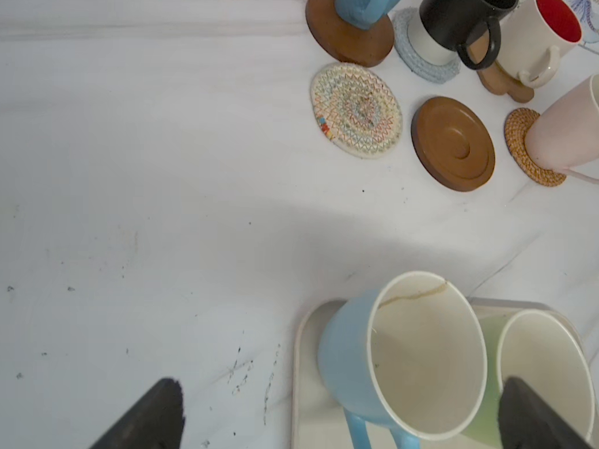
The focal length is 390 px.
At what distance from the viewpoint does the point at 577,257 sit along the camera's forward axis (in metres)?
0.440

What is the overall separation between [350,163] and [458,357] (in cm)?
19.1

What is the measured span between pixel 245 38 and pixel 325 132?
0.388 ft

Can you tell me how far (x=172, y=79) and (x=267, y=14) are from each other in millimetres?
129

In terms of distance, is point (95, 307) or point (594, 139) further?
point (594, 139)

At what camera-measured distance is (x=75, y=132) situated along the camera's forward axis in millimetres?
300

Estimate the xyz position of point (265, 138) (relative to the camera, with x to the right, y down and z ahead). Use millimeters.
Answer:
(-29, -74, 348)

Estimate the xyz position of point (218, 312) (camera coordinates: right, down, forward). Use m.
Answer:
(-0.056, 0.058, 0.296)

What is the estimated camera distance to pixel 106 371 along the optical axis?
0.266 metres

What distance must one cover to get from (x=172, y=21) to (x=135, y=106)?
9.3cm

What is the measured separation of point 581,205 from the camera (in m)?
0.471

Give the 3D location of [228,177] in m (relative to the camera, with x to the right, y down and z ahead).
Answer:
(-0.057, -0.038, 0.327)

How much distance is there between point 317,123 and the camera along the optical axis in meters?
0.372

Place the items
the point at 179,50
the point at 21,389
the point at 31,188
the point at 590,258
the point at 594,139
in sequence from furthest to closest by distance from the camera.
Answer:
the point at 590,258, the point at 594,139, the point at 179,50, the point at 31,188, the point at 21,389

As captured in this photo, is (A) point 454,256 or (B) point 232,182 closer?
(B) point 232,182

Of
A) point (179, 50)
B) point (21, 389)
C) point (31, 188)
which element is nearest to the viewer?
point (21, 389)

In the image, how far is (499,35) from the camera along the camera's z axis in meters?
0.366

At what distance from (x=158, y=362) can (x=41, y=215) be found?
12.0 centimetres

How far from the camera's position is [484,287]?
0.380 meters

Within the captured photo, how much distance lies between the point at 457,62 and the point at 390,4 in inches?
5.77

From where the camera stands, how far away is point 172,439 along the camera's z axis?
0.330 feet

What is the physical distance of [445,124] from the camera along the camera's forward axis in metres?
0.417
